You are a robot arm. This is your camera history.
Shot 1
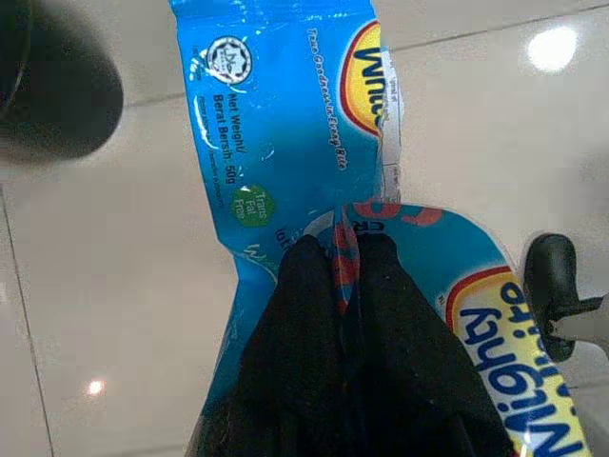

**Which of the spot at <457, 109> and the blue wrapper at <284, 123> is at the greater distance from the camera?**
The spot at <457, 109>

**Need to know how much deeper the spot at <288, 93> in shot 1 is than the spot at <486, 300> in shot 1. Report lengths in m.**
About 0.021 m

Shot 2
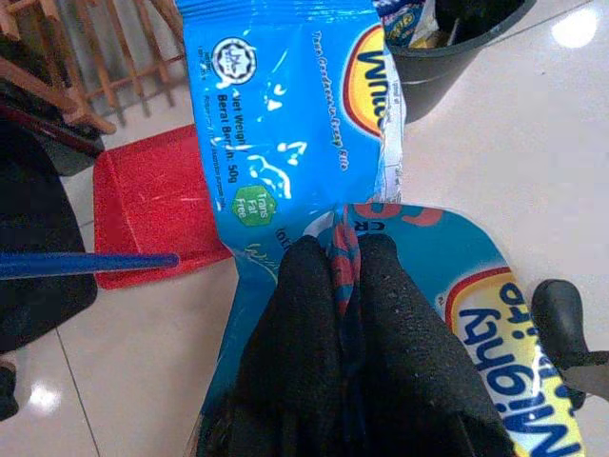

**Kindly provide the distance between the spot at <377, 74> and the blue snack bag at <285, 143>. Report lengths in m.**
About 0.033 m

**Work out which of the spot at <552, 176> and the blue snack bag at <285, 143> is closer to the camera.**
The blue snack bag at <285, 143>

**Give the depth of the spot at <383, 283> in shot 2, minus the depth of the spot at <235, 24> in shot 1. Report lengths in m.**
-0.034 m

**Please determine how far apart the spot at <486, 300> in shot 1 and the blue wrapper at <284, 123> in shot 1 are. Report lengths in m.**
About 0.069 m

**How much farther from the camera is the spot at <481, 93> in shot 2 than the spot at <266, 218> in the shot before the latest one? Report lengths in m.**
0.506 m

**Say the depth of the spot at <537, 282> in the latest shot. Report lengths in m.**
About 0.605 m

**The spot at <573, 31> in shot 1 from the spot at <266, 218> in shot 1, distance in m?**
About 0.657 m

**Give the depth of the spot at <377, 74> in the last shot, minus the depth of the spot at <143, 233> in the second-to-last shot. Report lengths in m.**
-0.522 m

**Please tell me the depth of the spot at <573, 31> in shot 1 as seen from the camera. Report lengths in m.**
About 0.556 m

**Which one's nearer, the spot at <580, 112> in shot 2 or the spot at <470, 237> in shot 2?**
The spot at <470, 237> in shot 2

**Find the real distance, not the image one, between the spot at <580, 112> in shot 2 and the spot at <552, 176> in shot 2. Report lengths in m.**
About 0.109 m

